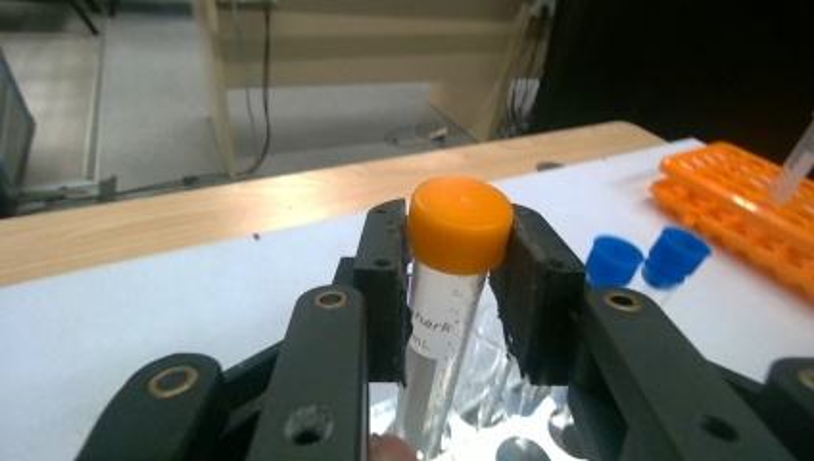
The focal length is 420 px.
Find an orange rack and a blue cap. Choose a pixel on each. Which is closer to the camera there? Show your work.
Orange rack: at (713, 187), depth ≈ 36.6 cm
Blue cap: at (615, 258), depth ≈ 12.9 cm
Compare the depths: 12.9 < 36.6
Closer to the camera: blue cap
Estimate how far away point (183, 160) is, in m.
1.615
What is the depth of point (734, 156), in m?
0.423
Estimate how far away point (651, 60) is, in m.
1.212
